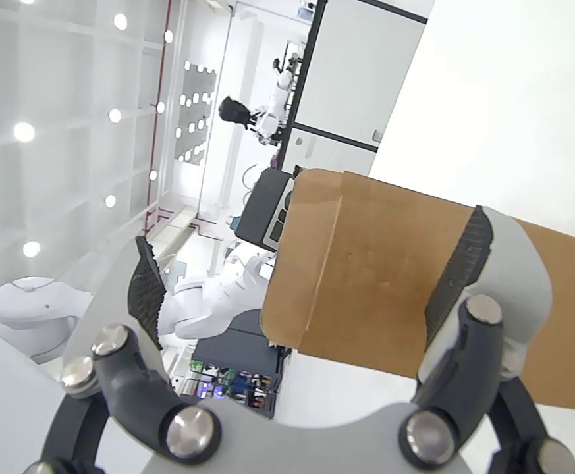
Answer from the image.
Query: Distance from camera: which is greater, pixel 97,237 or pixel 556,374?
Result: It would be pixel 97,237.
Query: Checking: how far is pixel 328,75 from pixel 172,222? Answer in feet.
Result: Somewhere around 22.8 feet.
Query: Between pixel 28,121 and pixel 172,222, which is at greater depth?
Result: The farther one is pixel 172,222.
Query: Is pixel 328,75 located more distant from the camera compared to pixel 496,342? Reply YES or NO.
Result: YES
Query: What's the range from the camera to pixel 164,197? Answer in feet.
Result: Maybe 24.3 feet.
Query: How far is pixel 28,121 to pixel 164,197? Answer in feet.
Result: Close to 11.2 feet.
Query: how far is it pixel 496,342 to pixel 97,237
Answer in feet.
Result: It's about 22.6 feet.
